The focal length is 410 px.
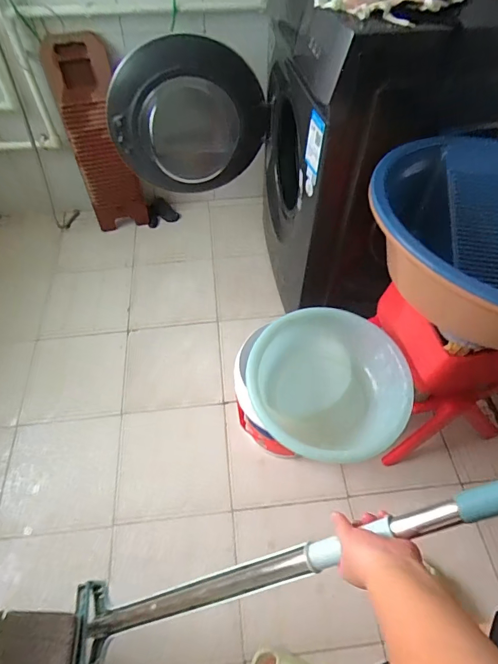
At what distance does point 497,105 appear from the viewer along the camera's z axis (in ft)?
2.638

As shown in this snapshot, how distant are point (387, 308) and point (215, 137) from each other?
79.4 cm

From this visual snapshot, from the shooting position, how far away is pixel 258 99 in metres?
1.227

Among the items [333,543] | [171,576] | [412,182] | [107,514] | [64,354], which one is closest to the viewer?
[333,543]

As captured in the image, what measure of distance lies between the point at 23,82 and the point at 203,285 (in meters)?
0.865

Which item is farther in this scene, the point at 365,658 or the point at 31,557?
the point at 31,557

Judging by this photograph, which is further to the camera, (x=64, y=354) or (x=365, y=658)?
(x=64, y=354)

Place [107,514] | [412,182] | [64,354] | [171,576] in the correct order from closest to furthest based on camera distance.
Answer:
[412,182] < [171,576] < [107,514] < [64,354]

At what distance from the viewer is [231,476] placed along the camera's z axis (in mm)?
1115

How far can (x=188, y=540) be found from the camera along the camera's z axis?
1.014 meters

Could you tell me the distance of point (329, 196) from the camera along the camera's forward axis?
0.957 meters

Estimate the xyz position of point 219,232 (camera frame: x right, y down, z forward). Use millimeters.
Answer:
(-118, -403, 1662)

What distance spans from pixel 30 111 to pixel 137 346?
888 millimetres

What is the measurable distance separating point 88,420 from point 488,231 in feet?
3.719

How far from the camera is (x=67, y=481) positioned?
3.610ft

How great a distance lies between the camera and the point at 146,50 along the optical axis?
108.5cm

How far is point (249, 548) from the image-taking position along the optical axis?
1.005m

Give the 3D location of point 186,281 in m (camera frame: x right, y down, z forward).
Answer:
(-0.233, -0.189, 1.524)

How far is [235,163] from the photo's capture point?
132.9 cm

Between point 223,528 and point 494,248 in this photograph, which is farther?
point 223,528

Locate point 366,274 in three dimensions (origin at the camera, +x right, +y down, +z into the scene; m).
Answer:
(0.332, -0.163, 1.158)

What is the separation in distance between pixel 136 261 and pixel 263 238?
1.672 ft

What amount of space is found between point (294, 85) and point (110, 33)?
722 mm
